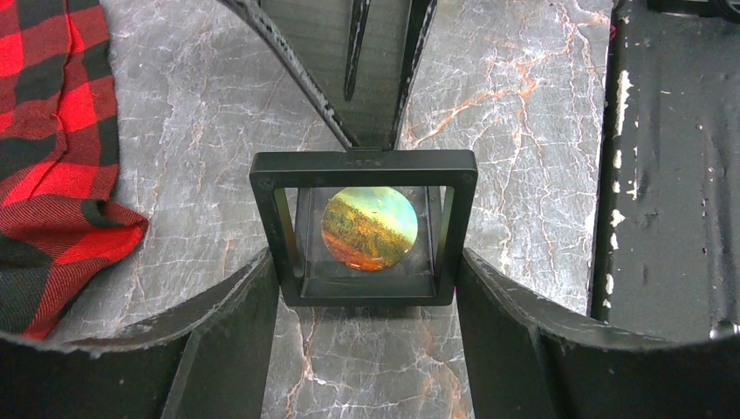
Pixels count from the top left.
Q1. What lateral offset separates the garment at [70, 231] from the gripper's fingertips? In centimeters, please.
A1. Left by 15.0 centimeters.

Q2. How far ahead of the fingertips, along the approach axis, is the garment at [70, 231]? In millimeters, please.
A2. 30 millimeters.

